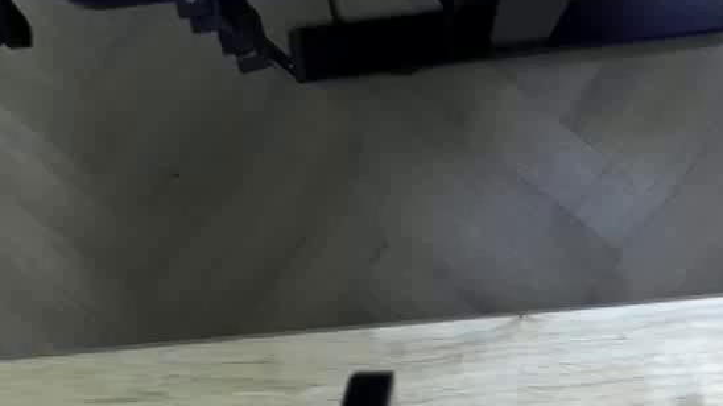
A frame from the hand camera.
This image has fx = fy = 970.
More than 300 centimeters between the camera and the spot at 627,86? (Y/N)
N.
